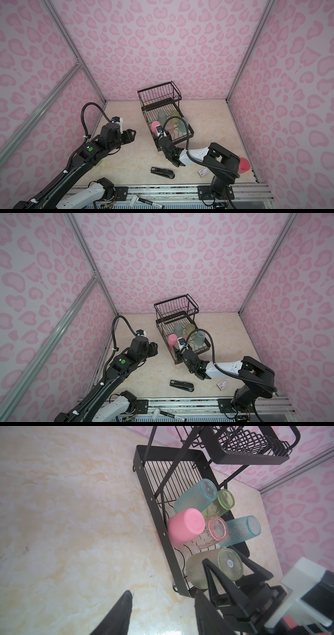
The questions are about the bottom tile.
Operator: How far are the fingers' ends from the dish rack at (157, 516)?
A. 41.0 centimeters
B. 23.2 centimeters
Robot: B.
